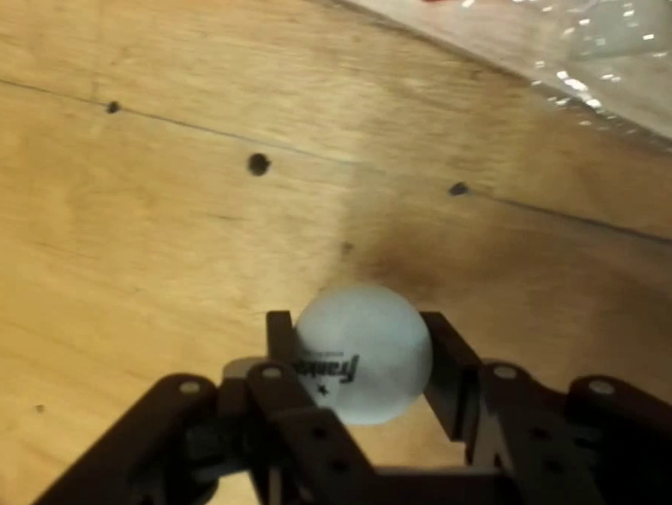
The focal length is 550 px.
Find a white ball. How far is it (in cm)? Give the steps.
Pixel: (378, 347)
Opposite edges: (311, 301), (412, 402)
Size in the image = sqrt((412 - 311)^2 + (402 - 301)^2) = 143 px
Real size: about 3.8 cm
Depth = focal length * real size / size in the image = 550 * 3.8 / 143 = 14.6 cm
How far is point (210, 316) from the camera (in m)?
0.24
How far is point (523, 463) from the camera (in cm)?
8.9
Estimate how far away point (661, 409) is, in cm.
11.1
